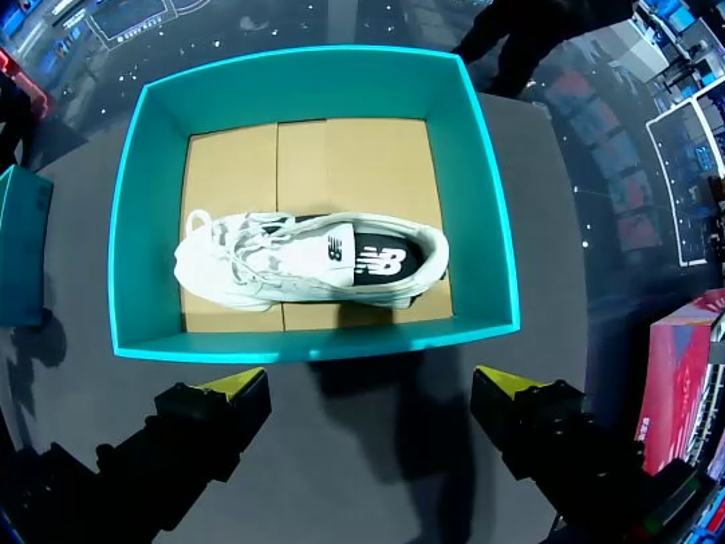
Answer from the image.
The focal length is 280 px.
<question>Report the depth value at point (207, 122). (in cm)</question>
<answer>31.4</answer>
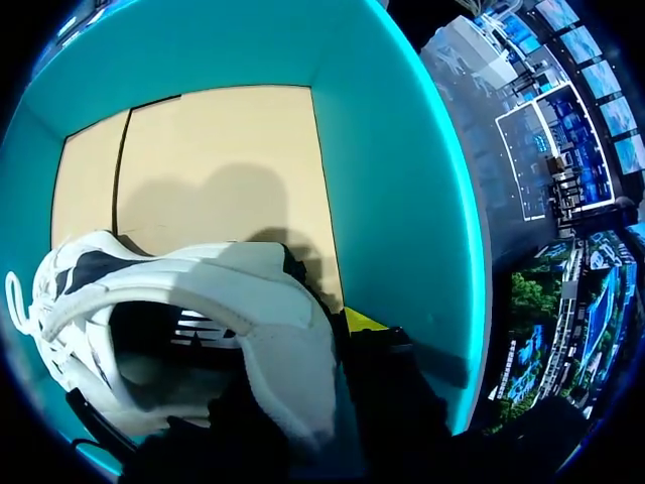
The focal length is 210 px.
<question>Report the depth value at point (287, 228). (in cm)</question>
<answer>17.7</answer>
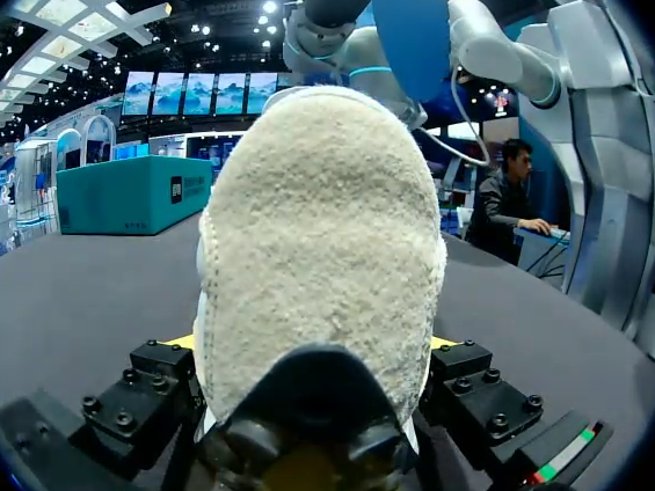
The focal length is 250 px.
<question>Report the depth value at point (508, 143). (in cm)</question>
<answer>112.2</answer>
